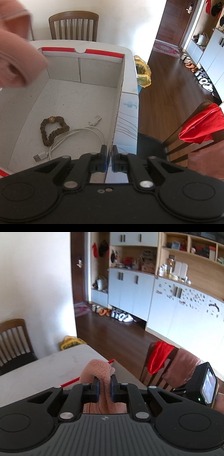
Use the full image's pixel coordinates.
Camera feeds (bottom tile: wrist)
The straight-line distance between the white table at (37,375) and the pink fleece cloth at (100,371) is 478 mm.
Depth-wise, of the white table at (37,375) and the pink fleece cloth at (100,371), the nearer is the pink fleece cloth.
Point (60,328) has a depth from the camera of 1317 mm.
